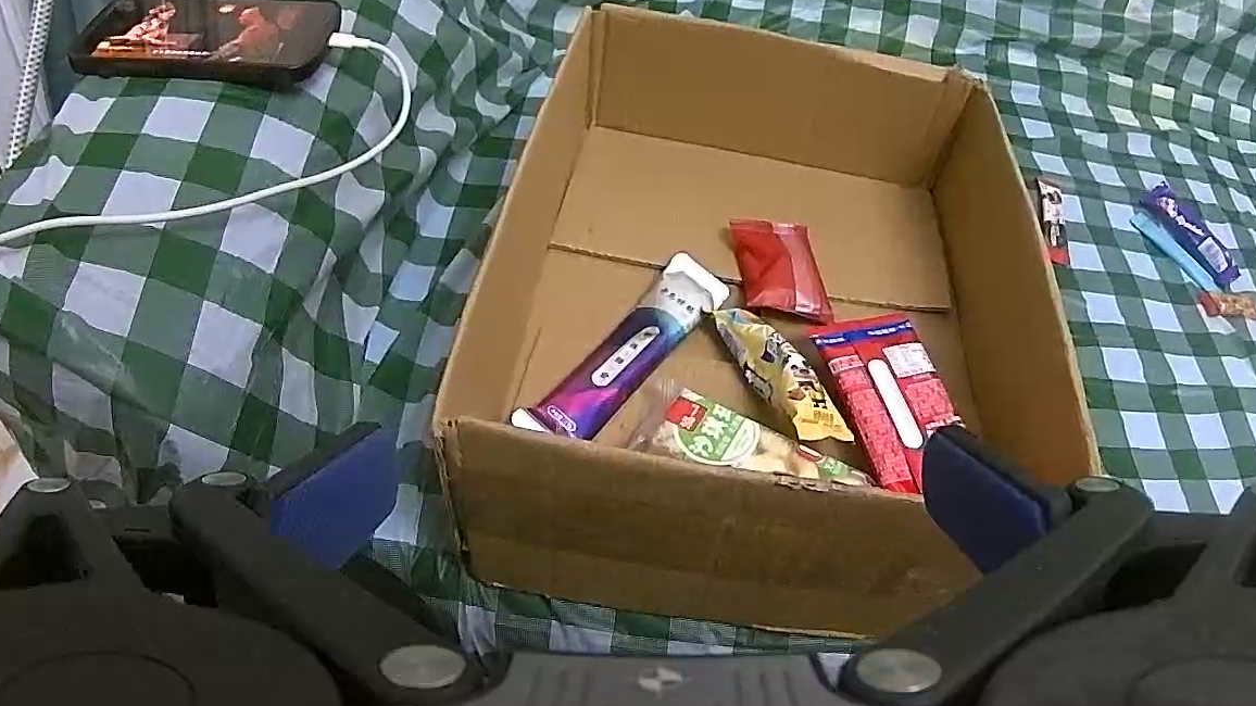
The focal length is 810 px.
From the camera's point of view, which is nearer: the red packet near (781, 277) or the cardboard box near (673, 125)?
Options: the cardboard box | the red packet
the red packet
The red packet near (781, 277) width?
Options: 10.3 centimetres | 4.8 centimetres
4.8 centimetres
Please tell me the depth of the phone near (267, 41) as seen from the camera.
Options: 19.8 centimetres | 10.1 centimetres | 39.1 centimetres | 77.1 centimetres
39.1 centimetres
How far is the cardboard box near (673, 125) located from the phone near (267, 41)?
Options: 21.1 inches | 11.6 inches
11.6 inches
